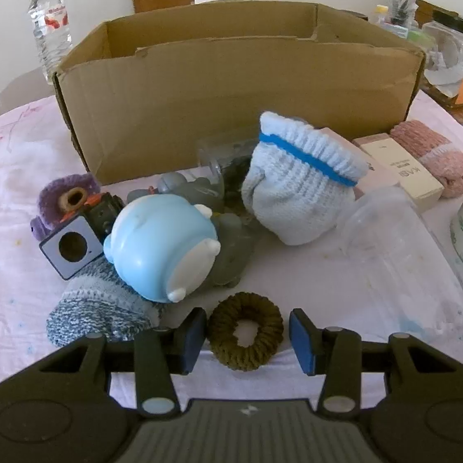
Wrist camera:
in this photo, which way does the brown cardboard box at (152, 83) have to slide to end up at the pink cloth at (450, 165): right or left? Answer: right
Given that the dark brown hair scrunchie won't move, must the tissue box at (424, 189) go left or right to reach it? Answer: left
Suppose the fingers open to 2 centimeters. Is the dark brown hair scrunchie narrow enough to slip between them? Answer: No
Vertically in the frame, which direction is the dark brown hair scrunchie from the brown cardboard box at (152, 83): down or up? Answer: down
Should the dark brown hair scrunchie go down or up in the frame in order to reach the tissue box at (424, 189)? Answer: up
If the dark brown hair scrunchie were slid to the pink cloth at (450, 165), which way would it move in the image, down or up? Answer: up
